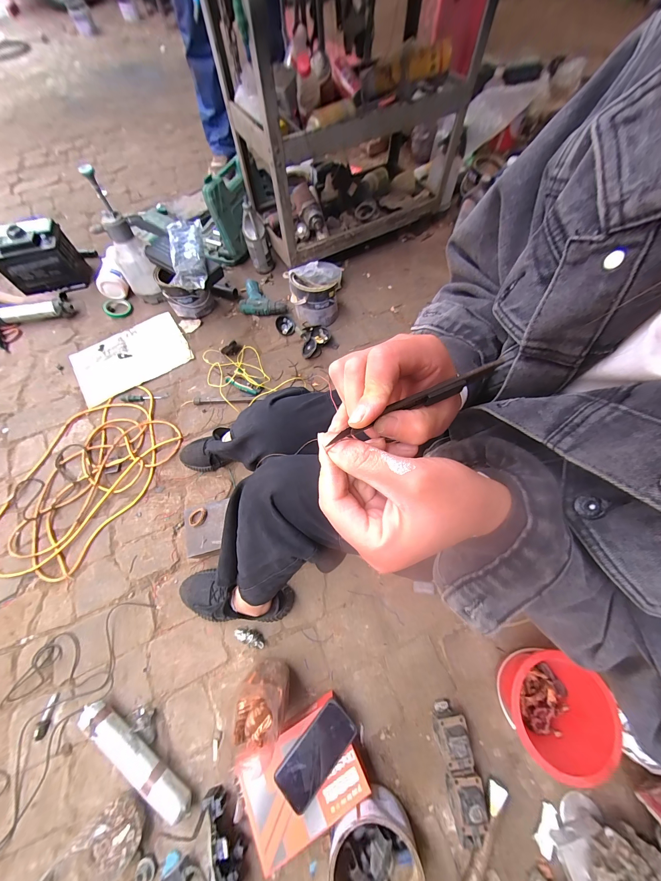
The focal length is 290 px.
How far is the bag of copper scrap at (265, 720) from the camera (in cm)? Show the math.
Edge pixels: (257, 662), (235, 769)
Actual size parallel to the image plane ≈ 21.3 cm
Size in pixels = sqrt((257 - 235)^2 + (769 - 662)^2) = 109 px
Depth = focal length * actual size / size in pixels = 290 * 21.3 / 109 = 56.7 cm
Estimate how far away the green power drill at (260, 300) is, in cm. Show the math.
Edge pixels: (238, 307), (287, 307)
Actual size parallel to the image plane ≈ 18.3 cm
Size in pixels = 287 - 238 = 49 px
Depth = focal length * actual size / size in pixels = 290 * 18.3 / 49 = 108.3 cm
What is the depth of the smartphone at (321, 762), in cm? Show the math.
Edge pixels: (348, 711), (284, 797)
Actual size parallel to the image plane ≈ 20.2 cm
Size in pixels = sqrt((348 - 284)^2 + (797 - 711)^2) = 107 px
Depth = focal length * actual size / size in pixels = 290 * 20.2 / 107 = 54.7 cm
